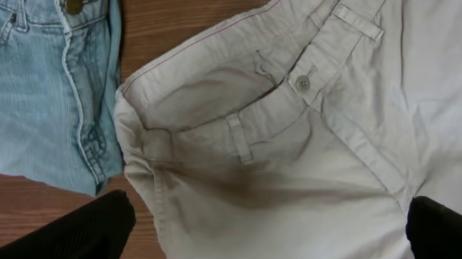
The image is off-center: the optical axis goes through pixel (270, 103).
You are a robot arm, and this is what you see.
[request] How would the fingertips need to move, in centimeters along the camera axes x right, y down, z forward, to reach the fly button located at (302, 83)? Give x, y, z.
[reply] (3.5, -5.5, 22.4)
